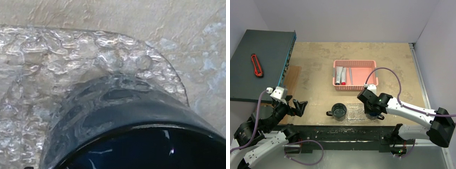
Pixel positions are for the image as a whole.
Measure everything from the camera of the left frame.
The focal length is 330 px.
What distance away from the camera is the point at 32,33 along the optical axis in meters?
0.19

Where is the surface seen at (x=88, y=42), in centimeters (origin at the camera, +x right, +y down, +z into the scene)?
(-1.5, -2.5, 19.5)

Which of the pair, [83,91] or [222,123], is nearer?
[83,91]

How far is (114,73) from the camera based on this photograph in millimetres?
201

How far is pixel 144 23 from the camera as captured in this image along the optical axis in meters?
0.20

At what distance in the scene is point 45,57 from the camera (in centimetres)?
19.3

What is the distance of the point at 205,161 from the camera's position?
0.539 feet

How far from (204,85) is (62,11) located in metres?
0.10

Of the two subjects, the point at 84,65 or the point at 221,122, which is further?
the point at 221,122

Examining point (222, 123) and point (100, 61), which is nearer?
point (100, 61)

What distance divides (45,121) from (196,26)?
10.7 cm

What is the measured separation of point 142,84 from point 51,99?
0.06 metres

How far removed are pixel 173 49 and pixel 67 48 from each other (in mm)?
63

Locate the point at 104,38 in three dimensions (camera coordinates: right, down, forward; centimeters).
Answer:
(-0.6, -2.7, 19.5)

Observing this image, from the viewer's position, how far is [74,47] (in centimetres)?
19.4

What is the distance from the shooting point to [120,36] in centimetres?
19.7

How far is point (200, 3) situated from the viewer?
0.653ft

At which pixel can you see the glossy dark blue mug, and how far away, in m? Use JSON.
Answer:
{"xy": [126, 103], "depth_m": 0.137}
